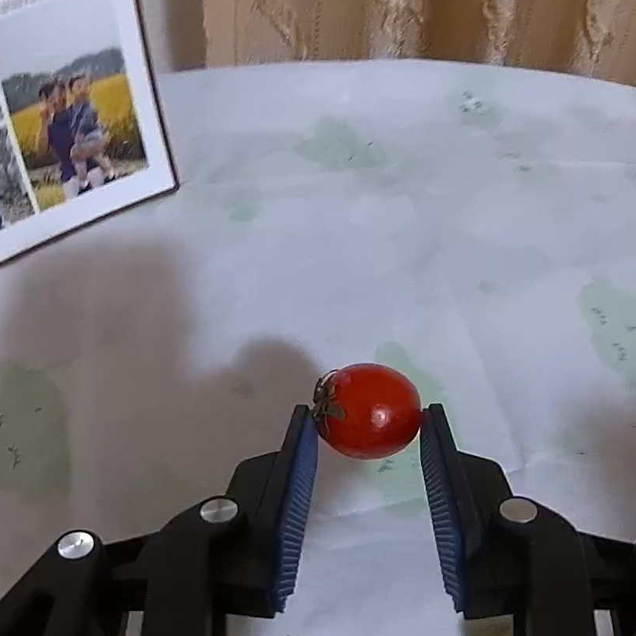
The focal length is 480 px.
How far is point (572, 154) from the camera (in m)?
0.32
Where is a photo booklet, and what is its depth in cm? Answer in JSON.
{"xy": [5, 123], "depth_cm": 17.9}
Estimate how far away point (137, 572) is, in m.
0.07
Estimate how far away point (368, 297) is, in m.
0.21
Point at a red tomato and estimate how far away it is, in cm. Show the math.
Location: (366, 409)
Opposite edges: (367, 363), (367, 459)
Apparent size = 459 - 363 = 96 px
Real size ~ 2.5 cm
Distance = focal length * real size / apparent size = 480 * 2.5 / 96 = 12.5 cm
